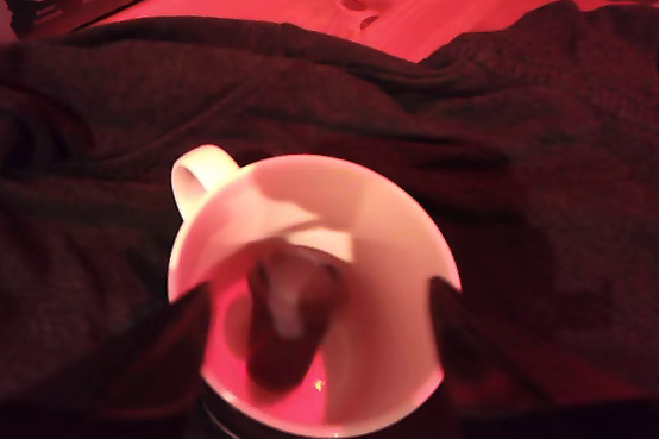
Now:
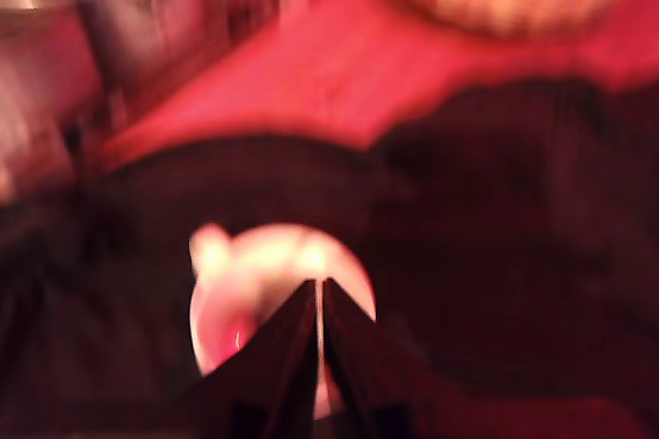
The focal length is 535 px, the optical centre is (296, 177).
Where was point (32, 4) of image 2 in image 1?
out of view
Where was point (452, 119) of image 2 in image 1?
[542, 50]
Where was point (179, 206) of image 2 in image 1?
[160, 113]
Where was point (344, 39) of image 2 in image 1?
out of view
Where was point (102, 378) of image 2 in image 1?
[18, 342]
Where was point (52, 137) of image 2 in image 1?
out of view
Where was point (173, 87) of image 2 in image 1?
out of view
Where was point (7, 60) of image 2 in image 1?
out of view
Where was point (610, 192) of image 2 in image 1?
out of view
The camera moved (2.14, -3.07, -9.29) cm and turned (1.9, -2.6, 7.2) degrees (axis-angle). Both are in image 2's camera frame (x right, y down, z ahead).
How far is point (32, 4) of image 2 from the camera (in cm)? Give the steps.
Same point in image 1: out of view, so can't triangulate
Depth ≈ 29.3 cm
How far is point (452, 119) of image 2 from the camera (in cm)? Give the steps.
Same point in image 1: (542, 50)
Lens distortion: small
Corrected for the turn = (542, 50) rotated by (-1.9, 2.6, -7.2) degrees = (553, 34)
Shift in x = 553 − 452 = 101 px
Pixels from centre = 553 − 296 = 257 px
Depth = (focal length × move right − pixels from centre × move ahead) ÷ shift = (535 × 2.14 − 257 × (-9.29)) ÷ 101 = (1144.9 − (-2387.53)) ÷ 101 = 3532.43 ÷ 101 = 35.0 cm
